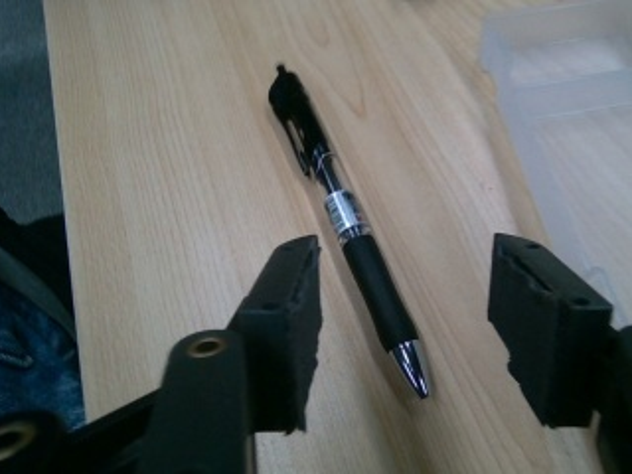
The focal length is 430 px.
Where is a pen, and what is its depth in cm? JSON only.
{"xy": [291, 103], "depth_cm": 17.7}
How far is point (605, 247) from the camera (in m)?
0.148
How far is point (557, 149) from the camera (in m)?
0.167
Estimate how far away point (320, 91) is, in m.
0.189
